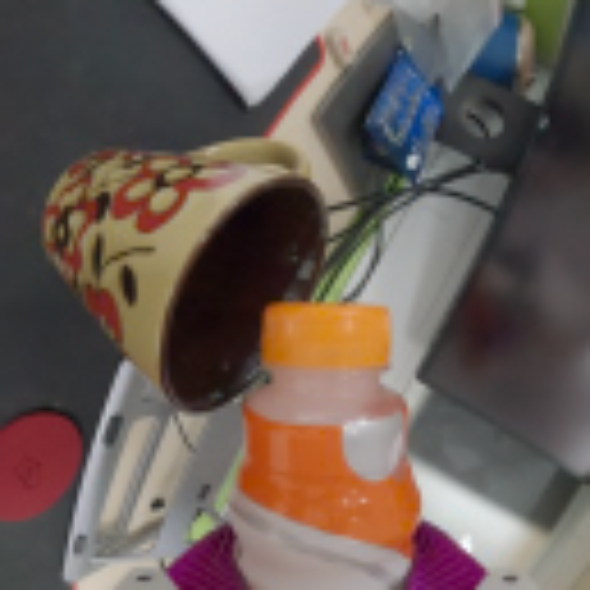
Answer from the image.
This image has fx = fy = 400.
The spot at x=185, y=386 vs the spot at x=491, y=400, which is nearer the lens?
the spot at x=185, y=386
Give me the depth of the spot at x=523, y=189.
30 cm
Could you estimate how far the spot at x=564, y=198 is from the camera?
28 cm
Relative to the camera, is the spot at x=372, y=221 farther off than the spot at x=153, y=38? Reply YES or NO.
YES
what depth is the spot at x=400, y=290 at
43 cm
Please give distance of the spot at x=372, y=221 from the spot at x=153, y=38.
33 cm
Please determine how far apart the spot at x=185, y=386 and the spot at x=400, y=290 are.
34 cm
